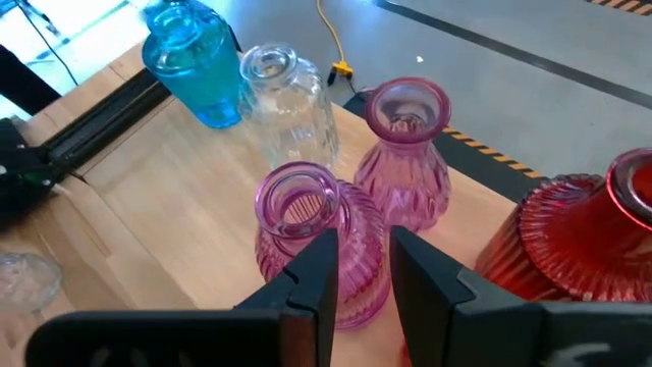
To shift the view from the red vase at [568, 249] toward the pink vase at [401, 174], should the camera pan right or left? Left
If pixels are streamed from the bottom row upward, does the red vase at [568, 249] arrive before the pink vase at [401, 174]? Yes
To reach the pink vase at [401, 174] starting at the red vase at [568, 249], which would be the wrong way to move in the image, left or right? Right
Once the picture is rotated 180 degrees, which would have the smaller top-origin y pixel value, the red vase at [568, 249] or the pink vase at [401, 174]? The red vase
